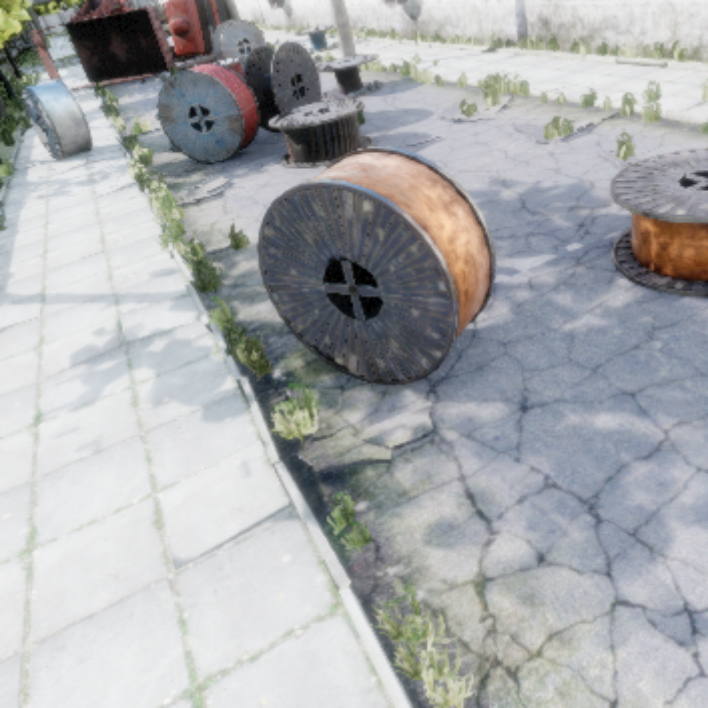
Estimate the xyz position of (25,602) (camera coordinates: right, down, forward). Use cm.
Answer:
(-239, 182, 519)

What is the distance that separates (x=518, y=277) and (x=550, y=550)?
396 cm

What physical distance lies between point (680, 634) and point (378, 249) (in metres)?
3.51

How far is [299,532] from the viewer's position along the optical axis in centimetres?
503

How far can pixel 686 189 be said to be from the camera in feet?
21.0

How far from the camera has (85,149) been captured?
19488 mm

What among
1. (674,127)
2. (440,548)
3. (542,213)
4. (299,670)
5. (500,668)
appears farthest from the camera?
(674,127)

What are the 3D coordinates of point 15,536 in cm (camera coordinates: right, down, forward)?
(-279, 151, 585)

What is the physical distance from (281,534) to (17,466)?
10.5ft

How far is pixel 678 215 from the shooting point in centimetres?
593

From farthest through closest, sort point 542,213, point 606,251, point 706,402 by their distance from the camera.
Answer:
point 542,213
point 606,251
point 706,402

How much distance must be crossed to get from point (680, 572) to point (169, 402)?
512 cm

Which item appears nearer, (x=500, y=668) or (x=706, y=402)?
(x=500, y=668)

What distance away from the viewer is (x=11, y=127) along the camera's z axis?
87.1 ft

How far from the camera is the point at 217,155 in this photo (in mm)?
15241

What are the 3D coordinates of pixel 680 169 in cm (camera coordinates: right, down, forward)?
(376, -213, 688)

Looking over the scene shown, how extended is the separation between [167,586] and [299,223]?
3055 mm

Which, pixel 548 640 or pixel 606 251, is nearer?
pixel 548 640

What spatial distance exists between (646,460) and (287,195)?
143 inches

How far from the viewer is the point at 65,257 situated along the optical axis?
1182cm

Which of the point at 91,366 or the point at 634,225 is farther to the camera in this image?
the point at 91,366

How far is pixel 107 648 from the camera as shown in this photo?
4.63 m

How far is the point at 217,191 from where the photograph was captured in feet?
43.8
